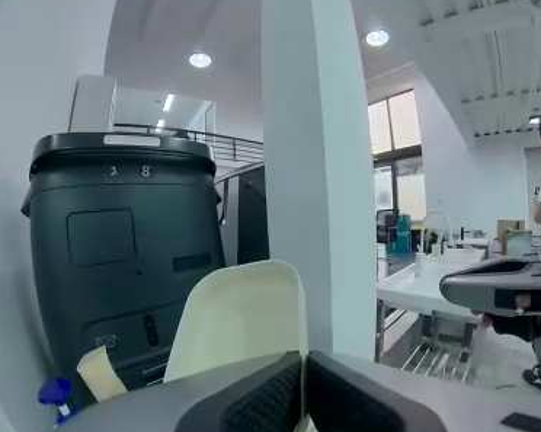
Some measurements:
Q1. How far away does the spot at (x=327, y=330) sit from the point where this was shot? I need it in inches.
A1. 18.0

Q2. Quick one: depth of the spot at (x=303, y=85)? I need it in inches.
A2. 19.9

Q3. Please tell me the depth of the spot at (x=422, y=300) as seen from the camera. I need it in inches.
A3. 26.2

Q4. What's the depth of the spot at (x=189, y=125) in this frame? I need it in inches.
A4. 226.2

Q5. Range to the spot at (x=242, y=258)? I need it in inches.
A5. 37.4

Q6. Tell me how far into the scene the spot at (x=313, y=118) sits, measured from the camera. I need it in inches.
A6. 19.0

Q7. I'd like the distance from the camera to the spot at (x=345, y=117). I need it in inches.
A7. 19.9

